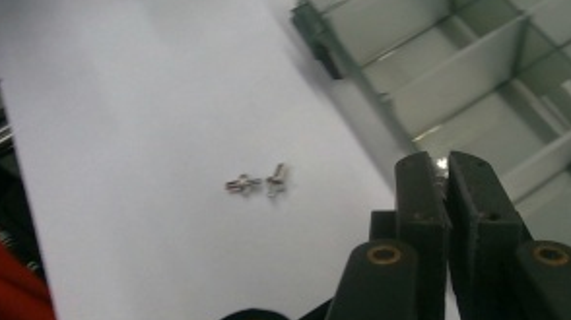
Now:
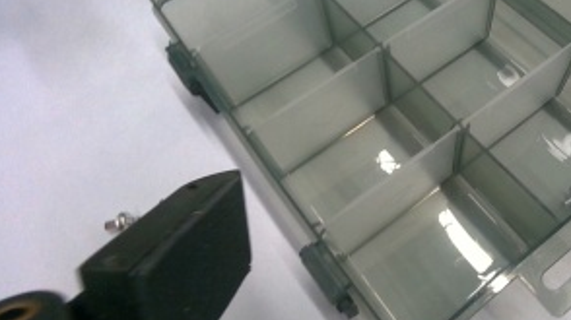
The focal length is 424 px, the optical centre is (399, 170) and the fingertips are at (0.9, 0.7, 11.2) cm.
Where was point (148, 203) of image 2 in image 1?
[264, 167]
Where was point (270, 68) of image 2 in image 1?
[388, 36]
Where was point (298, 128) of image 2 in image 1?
[426, 98]
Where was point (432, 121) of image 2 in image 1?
[570, 97]
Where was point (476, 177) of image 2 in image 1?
out of view
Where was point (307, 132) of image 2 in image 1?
[432, 103]
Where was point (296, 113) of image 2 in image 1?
[431, 81]
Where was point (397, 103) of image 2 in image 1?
[521, 77]
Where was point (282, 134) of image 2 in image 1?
[413, 103]
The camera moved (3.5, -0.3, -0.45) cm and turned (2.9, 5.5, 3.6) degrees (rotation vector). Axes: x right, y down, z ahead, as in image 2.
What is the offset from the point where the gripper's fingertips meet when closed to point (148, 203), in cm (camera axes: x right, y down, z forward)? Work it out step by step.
Same point in image 1: (264, 167)
Lens distortion: small
Corrected for the turn = (264, 167) rotated by (-2.9, -5.5, -3.6) degrees = (218, 199)
Disparity in x = 218 - 148 = 70 px
Pixels from centre = 218 - 399 = -181 px
Depth = (focal length * move right - pixels from centre * move ahead) / disparity = (424 * 3.5 - (-181) * (-0.45)) / 70 = (1484 - 81.45) / 70 = 1402.55 / 70 = 20.0 cm
Right of the camera = (x - centre x) * depth / focal length = (148 - 399) * 20.0 / 424 = -11.8 cm
Down from the camera = (y - centre y) * depth / focal length = (203 - 170) * 20.0 / 424 = 1.6 cm
Offset = (right, down, depth) - fingertips = (-11.8, 1.6, 20.0) - (0.9, 0.7, 11.2) = (-12.7, 0.9, 8.8) cm
Is that point where the fingertips would close? no
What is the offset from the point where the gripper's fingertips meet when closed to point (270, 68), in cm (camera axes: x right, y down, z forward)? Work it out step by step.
Same point in image 1: (388, 36)
Lens distortion: small
Corrected for the turn = (388, 36) rotated by (-2.9, -5.5, -3.6) degrees = (340, 61)
Disparity in x = 340 - 270 = 70 px
Pixels from centre = 340 - 399 = -59 px
Depth = (focal length * move right - pixels from centre * move ahead) / disparity = (424 * 3.5 - (-59) * (-0.45)) / 70 = (1484 - 26.55) / 70 = 1457.45 / 70 = 20.8 cm
Right of the camera = (x - centre x) * depth / focal length = (270 - 399) * 20.8 / 424 = -6.3 cm
Down from the camera = (y - centre y) * depth / focal length = (68 - 170) * 20.8 / 424 = -5.0 cm
Offset = (right, down, depth) - fingertips = (-6.3, -5.0, 20.8) - (0.9, 0.7, 11.2) = (-7.2, -5.7, 9.6) cm
Is that point where the fingertips would close? no
